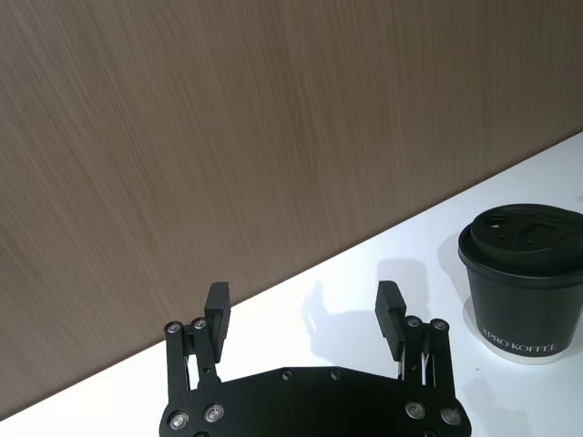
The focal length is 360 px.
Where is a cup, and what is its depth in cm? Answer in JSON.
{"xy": [524, 274], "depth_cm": 22.7}
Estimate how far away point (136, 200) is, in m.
0.353
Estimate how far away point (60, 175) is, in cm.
31.8
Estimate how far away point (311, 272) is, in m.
0.455
